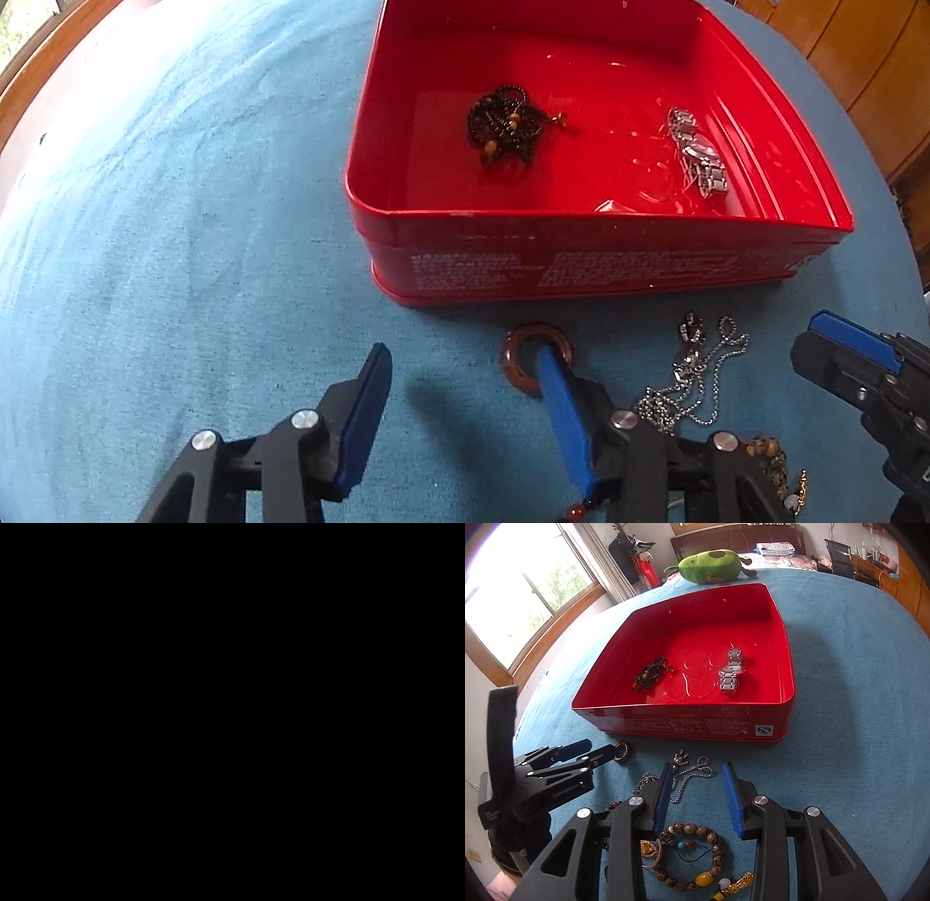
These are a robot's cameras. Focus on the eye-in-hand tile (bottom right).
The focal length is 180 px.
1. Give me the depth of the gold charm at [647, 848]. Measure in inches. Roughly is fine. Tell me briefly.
The gold charm at [647, 848] sits 6 in from the camera.
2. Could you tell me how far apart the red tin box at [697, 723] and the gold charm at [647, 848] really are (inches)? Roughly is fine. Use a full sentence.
The real-world distance between the red tin box at [697, 723] and the gold charm at [647, 848] is approximately 5 in.
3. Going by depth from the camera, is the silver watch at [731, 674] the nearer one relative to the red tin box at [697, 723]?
no
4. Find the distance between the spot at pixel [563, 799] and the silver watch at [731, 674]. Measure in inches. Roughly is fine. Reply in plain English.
Straight-line distance, the spot at pixel [563, 799] to the silver watch at [731, 674]: 8 in.
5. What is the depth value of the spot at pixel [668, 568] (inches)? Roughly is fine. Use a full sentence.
The distance between the lens and the spot at pixel [668, 568] is 15 in.
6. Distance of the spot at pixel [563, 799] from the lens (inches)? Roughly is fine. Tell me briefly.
The depth of the spot at pixel [563, 799] is 4 in.
